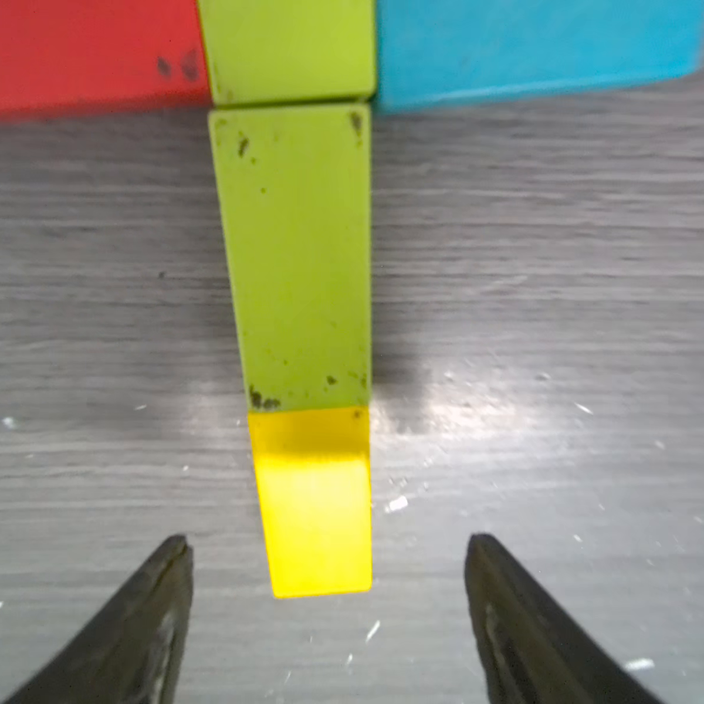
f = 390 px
Q: The yellow block located at (315, 506) — how wide is it in reality? Report lengths in centimeters.
A: The yellow block located at (315, 506): about 2.9 cm.
Q: Of the lime block located at (297, 256) and the yellow block located at (315, 506), which lies nearer to the camera?
A: The lime block is the nearer one.
